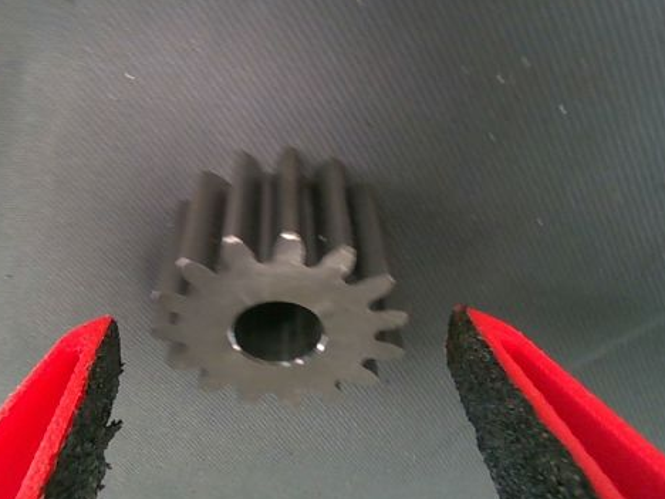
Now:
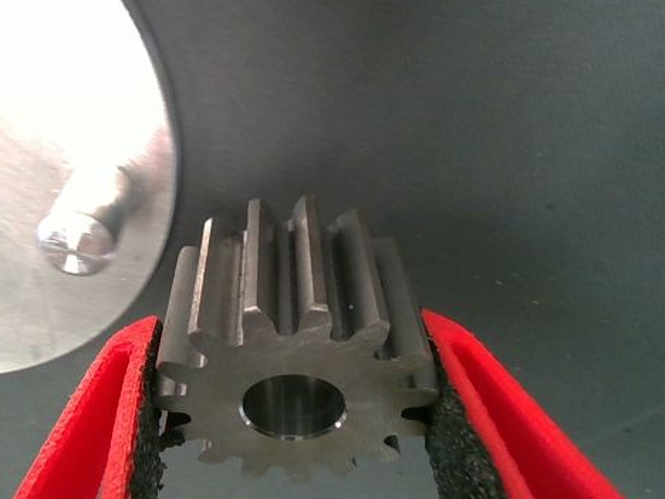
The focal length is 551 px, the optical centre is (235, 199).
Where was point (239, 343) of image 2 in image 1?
moved
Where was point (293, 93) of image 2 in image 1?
out of view
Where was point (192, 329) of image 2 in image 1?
on the gripper
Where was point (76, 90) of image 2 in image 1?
out of view
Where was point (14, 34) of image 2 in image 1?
out of view
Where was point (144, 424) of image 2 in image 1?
on the gripper
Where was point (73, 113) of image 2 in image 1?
out of view
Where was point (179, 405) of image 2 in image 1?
on the gripper
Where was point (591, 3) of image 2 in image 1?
out of view
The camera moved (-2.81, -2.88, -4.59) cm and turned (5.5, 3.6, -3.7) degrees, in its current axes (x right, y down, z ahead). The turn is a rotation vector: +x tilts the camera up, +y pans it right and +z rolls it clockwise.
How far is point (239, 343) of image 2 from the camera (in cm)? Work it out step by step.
In image 1: it moved, so can't triangulate
Depth by eye ~ 7.6 cm
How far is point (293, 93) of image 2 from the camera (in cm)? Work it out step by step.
In image 1: out of view, so can't triangulate
Depth by eye ~ 11.6 cm
